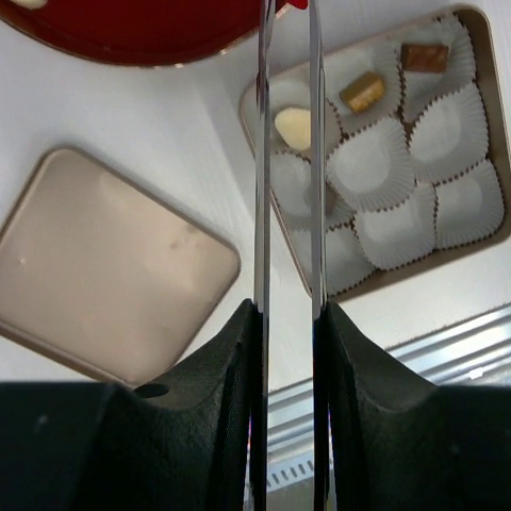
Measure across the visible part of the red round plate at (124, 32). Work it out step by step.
Physical size ~ 15.4 cm
Opposite edges: (23, 33), (252, 33)
Size in the image = 252 - 23 = 229 px
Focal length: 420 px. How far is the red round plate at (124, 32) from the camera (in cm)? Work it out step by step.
Distance from the camera = focal length * physical size / size in the image = 420 * 15.4 / 229 = 28.2 cm
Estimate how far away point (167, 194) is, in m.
0.35
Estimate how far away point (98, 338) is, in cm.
39.7
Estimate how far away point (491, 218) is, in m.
0.36
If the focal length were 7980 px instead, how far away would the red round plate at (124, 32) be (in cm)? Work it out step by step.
Distance from the camera = focal length * physical size / size in the image = 7980 * 15.4 / 229 = 536.6 cm
